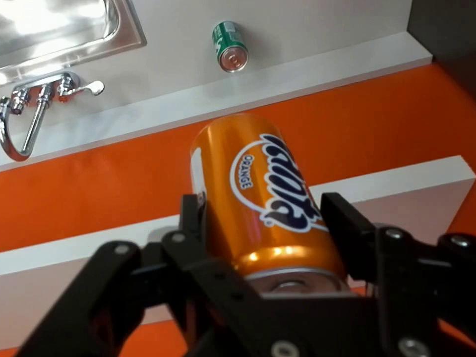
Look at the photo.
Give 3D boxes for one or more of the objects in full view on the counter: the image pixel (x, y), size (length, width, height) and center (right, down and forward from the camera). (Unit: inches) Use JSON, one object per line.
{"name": "green soda can", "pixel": [232, 52], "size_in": [2.1, 2.1, 4.0], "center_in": [-0.7, -10.0, 27.0]}

